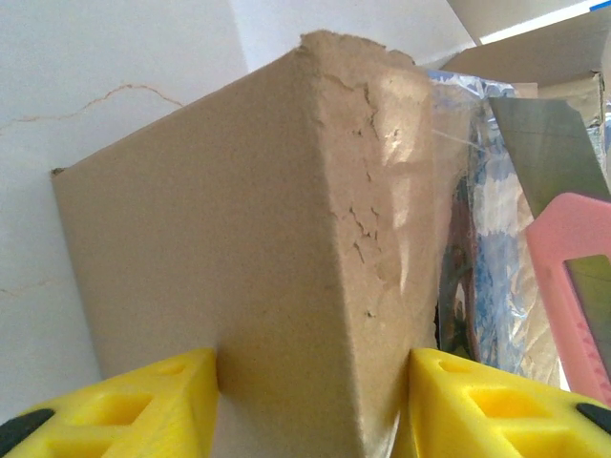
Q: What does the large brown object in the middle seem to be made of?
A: It seems to be made of cardboard.
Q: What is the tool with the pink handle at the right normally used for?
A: Cutting or slicing things
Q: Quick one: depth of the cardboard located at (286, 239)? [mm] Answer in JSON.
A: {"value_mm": 68}
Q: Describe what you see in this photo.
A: A brown box with a creased, torn edge sits between two yellow gripper fingers on a pale surface with thin brownish crack-like lines. On the right are a tool with a pink handle and a flat grey blade, and some items in shiny clear plastic. Part of another brown box shows in the upper right.
